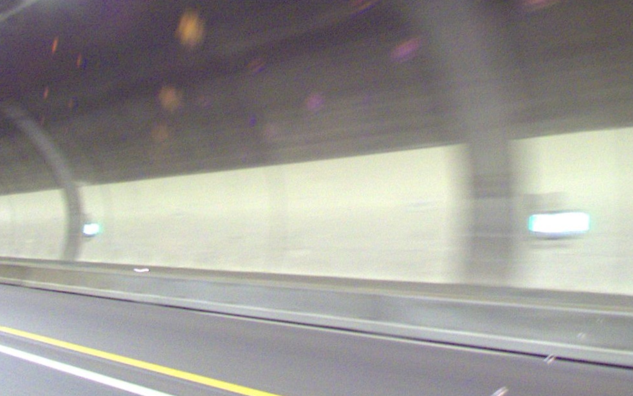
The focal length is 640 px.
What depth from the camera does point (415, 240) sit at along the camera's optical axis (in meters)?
14.7

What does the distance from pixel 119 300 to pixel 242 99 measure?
21.3 ft

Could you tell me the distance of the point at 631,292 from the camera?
11.0 meters

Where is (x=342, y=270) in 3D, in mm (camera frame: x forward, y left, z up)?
(16062, -671, -1785)

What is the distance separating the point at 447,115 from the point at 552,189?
2718mm

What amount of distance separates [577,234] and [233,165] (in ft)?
34.4

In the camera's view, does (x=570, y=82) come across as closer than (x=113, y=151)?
Yes

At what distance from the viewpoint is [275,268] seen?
17.9 metres

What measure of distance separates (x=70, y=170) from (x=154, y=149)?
6652 millimetres

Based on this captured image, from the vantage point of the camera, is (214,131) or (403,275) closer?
(403,275)

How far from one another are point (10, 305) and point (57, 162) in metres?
13.9

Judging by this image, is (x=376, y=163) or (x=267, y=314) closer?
(x=267, y=314)

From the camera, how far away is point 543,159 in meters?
12.4

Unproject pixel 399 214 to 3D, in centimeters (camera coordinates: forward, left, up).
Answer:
(1512, -197, -38)

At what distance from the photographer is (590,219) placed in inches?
466

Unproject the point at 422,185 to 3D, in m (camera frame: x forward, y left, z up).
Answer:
(14.57, -2.43, 0.28)

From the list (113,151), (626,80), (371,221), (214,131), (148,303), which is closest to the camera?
(626,80)

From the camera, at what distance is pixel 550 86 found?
11823mm

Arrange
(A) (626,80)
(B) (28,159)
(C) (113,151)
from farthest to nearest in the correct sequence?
(B) (28,159) → (C) (113,151) → (A) (626,80)

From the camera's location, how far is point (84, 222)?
26.7 metres

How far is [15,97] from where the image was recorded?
24376 millimetres

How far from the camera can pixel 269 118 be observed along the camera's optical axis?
17.1 meters

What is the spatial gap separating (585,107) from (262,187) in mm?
9642
